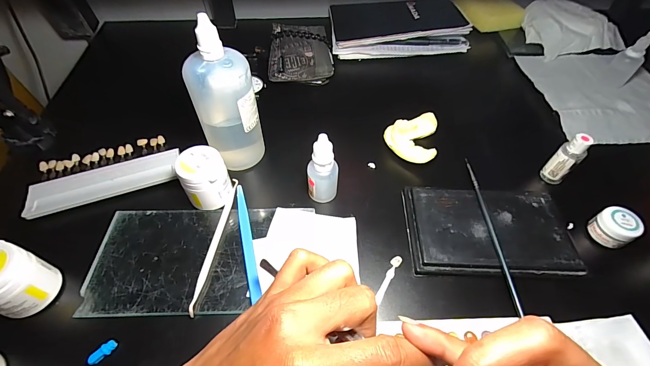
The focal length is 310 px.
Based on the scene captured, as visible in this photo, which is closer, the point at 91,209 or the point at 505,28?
the point at 91,209

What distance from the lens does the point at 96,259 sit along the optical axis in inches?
11.23

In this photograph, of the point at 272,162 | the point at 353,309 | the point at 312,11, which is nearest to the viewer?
the point at 353,309

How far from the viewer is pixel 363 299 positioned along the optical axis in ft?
0.58

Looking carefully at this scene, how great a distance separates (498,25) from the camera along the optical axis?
21.35 inches

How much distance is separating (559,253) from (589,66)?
36.2cm

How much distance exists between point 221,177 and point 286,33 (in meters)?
0.26

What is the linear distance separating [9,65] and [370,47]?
2.047ft

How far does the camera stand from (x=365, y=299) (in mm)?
178

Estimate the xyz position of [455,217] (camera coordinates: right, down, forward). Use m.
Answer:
(0.128, 0.033, 0.309)

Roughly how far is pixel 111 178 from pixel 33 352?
0.539 ft

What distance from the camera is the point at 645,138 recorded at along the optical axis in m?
0.39

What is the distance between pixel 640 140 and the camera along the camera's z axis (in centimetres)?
39.3

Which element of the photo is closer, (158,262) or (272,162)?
(158,262)

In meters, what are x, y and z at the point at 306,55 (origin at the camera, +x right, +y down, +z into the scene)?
(-0.026, -0.180, 0.443)

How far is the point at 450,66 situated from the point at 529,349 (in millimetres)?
520

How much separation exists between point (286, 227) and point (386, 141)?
161mm

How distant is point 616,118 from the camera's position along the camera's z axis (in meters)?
0.41

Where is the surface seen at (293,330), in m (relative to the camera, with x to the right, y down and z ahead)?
(-0.016, 0.074, 0.159)

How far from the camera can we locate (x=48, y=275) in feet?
0.85

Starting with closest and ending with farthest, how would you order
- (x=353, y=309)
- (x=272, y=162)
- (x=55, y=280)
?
(x=353, y=309) → (x=55, y=280) → (x=272, y=162)

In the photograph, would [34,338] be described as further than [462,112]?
No

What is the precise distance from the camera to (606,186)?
1.920 feet
